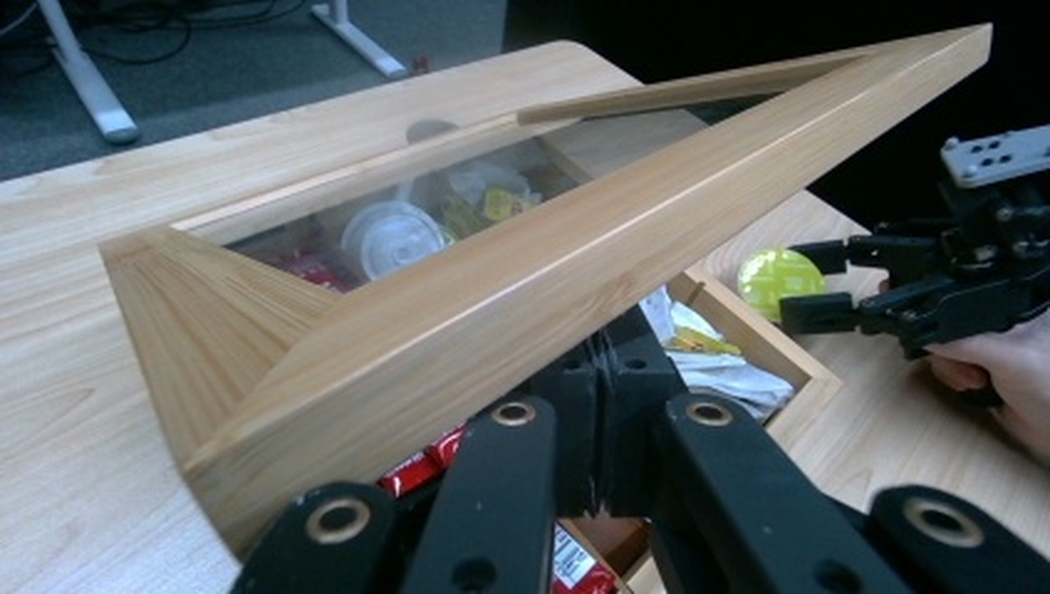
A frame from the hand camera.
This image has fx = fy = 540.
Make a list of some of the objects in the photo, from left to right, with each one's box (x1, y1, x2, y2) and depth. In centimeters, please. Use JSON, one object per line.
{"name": "white metal table leg", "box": [40, 0, 139, 144], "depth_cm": 130.8}
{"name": "yellow snack packet", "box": [671, 327, 740, 354], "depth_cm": 25.8}

